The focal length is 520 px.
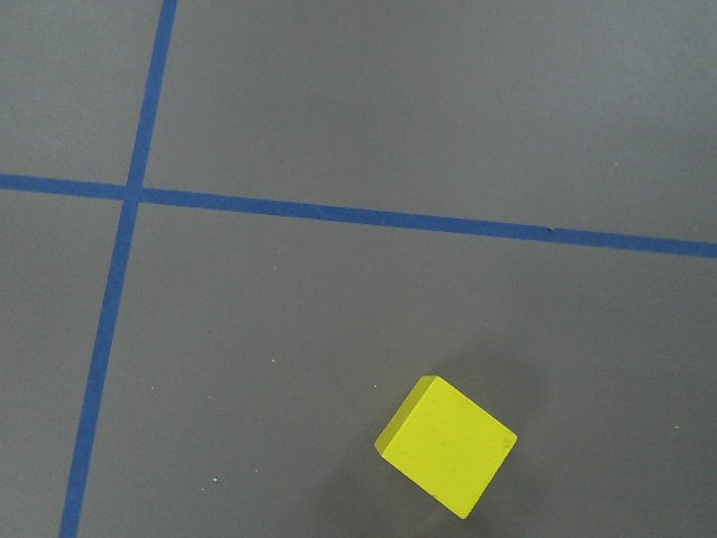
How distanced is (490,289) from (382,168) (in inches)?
3.82

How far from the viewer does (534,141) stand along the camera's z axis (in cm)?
32.2

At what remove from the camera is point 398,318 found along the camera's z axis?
30.0 cm

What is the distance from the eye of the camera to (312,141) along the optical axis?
0.32 metres

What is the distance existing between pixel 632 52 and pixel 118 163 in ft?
1.09

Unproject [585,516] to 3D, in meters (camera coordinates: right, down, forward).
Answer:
(0.123, 0.133, 0.282)

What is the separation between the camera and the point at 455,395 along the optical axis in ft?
0.81

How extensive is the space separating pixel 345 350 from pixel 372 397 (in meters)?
0.03

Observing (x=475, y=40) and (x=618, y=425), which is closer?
(x=618, y=425)

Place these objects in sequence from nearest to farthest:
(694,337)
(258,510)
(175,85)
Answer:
(258,510)
(694,337)
(175,85)

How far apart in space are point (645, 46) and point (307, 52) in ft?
0.72

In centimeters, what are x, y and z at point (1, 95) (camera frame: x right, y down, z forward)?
(-22.0, -10.8, 31.8)

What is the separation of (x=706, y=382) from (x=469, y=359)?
0.447ft

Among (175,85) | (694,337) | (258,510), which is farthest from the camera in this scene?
(175,85)

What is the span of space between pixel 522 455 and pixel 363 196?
0.17m

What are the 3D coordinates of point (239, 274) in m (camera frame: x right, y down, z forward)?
(-0.070, 0.002, 0.303)

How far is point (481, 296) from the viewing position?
11.96 inches

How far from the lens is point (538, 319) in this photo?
11.88 inches

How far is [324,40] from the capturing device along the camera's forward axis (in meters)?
0.33

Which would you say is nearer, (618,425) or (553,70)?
(618,425)

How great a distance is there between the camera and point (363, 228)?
31.0 centimetres

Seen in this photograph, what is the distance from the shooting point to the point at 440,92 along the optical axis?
32.6 cm

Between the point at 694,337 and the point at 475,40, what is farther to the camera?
the point at 475,40
